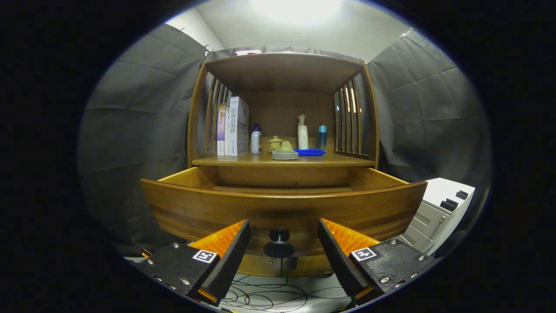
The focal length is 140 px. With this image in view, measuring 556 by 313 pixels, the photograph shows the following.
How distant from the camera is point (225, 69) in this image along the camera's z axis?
37.3 centimetres

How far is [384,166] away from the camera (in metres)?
0.968

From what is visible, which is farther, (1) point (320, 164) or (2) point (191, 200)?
(1) point (320, 164)

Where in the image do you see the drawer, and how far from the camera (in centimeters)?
(282, 208), 15.7 centimeters

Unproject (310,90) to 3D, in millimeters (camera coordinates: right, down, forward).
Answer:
(145, -405, 610)

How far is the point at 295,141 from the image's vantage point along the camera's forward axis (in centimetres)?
67.6

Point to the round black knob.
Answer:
(279,243)

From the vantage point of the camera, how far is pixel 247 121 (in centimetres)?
60.2

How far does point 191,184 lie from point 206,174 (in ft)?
0.276

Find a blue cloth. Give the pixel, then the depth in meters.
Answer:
(309, 152), 0.522 meters

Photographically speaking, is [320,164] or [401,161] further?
[401,161]

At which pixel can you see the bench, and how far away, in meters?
(282, 161), 0.369 meters

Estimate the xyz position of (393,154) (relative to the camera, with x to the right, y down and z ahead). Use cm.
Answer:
(88.6, -7.4, 87.1)

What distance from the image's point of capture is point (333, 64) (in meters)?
0.334

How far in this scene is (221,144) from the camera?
513 mm

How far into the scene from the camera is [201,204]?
0.161 m

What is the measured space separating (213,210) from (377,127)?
0.430 meters

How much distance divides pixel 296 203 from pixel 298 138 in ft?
1.605

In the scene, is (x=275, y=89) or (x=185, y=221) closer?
(x=185, y=221)

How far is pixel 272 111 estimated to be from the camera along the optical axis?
65.6cm

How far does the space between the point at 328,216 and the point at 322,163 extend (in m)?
0.208
